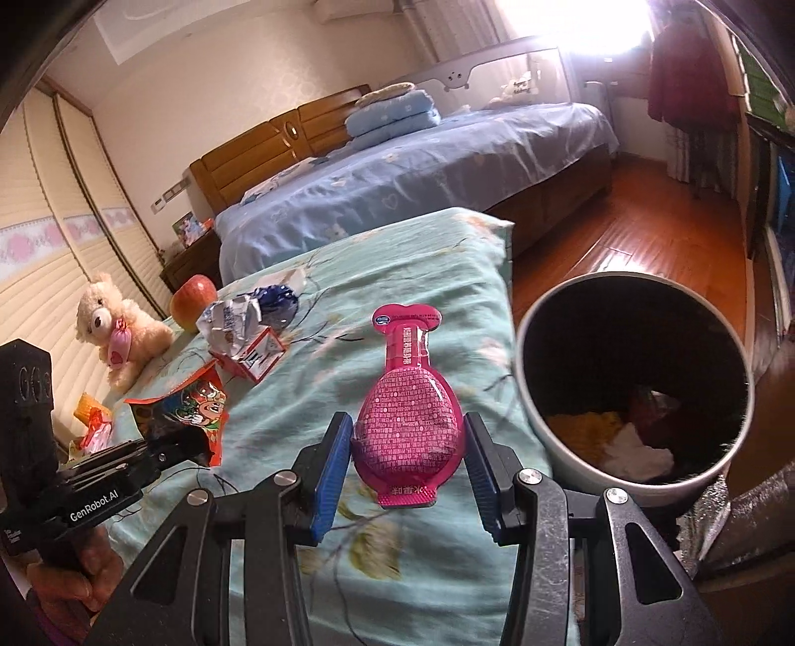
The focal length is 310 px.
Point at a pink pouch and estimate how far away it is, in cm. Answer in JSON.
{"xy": [408, 413], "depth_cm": 11.2}
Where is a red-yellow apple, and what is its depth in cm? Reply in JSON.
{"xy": [194, 301], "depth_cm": 38.7}
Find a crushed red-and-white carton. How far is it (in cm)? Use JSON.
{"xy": [244, 343], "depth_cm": 25.4}
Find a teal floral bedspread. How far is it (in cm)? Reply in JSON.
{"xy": [423, 279], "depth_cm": 27.7}
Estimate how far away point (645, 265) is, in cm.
81.9
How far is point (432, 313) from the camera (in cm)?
16.1
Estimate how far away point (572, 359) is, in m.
0.251
